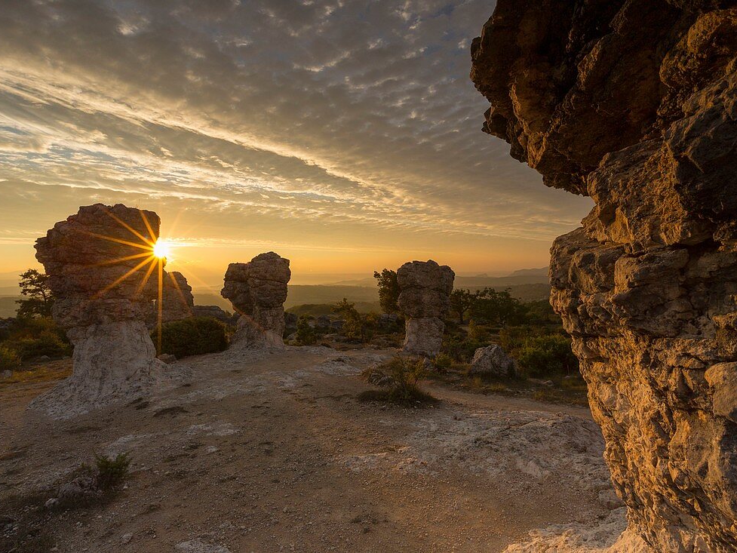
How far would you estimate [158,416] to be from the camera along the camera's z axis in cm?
1545

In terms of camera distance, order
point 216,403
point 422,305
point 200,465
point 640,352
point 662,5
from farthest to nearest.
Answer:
point 422,305
point 216,403
point 200,465
point 640,352
point 662,5

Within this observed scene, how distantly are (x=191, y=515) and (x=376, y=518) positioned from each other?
188 inches

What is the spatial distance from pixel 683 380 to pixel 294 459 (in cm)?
1094

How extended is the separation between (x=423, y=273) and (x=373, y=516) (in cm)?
2411

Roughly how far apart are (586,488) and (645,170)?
921cm

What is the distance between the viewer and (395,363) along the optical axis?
2077 cm

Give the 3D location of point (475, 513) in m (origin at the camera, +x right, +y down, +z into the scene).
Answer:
(2.72, 6.06, 8.89)

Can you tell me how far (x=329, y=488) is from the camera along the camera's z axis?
9935mm

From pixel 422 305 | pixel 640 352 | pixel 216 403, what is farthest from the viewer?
pixel 422 305

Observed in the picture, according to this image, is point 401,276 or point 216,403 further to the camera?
point 401,276

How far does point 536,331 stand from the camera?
41154 millimetres

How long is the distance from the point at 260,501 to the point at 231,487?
1198 millimetres

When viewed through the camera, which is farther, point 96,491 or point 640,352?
point 96,491

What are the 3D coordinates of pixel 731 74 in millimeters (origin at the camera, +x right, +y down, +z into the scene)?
(3538, -1973, 3476)

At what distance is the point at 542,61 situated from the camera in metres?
5.53

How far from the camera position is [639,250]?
4598mm

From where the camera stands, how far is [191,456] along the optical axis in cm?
1177

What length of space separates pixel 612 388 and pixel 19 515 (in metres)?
13.9

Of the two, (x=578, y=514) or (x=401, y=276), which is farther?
(x=401, y=276)

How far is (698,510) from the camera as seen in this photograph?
14.1ft

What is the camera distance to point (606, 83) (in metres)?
4.80

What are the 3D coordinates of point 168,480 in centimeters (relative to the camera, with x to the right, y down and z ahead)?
(-613, 623, 1036)
